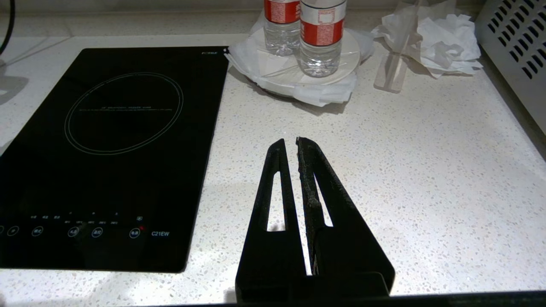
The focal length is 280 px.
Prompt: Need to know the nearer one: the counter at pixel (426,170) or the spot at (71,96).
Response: the counter at pixel (426,170)

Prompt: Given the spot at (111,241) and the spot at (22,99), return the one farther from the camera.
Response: the spot at (22,99)

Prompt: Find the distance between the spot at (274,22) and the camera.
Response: 43.0 centimetres

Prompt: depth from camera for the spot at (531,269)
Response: 28.7 centimetres

